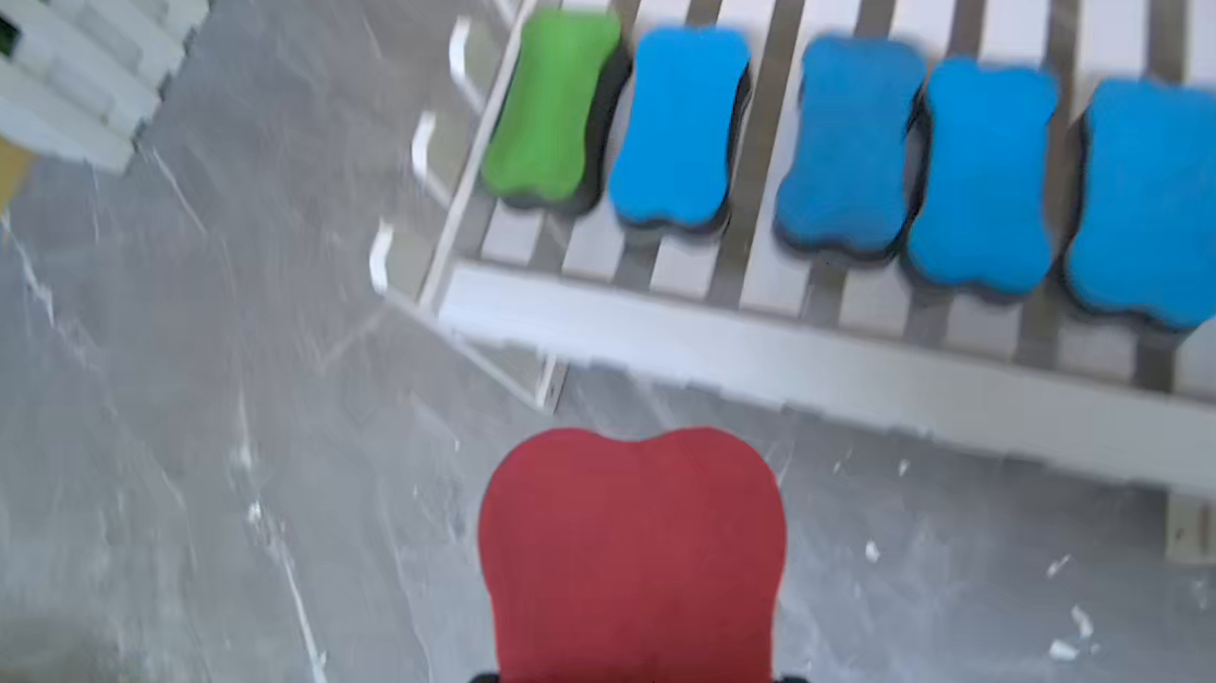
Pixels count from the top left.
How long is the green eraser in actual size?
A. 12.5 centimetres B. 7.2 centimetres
B

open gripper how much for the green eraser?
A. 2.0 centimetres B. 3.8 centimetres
B

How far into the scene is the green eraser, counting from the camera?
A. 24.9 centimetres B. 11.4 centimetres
A

